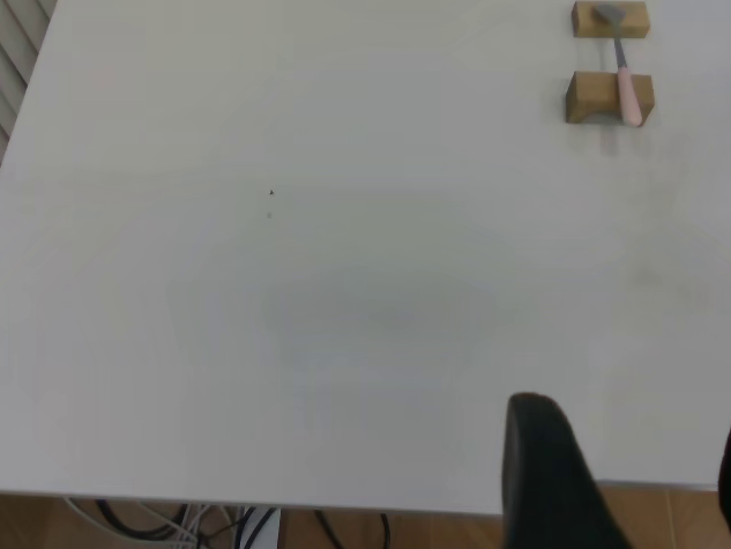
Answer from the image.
### Need the farther of the spoon at pixel (x=624, y=81) and pixel (x=709, y=405) from the camera.
The spoon at pixel (x=624, y=81)

### Which has the larger depth value, pixel (x=88, y=16) or pixel (x=203, y=258)?
Pixel (x=88, y=16)

### Give me the range from the camera to pixel (x=200, y=259). No need to be exact.
534 mm

### Tell me the distance from the viewpoint to pixel (x=50, y=126). No need to be exact.
592 mm

